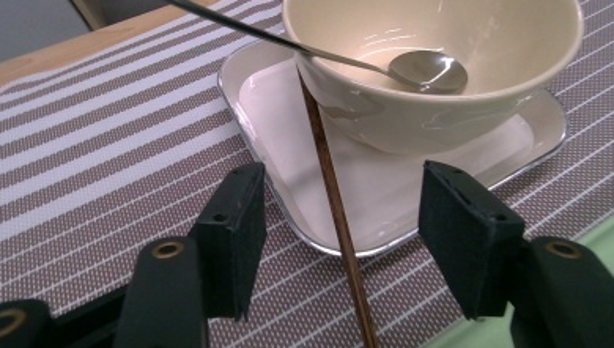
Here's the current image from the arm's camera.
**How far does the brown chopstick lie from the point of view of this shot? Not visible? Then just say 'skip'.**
approx. 155 mm

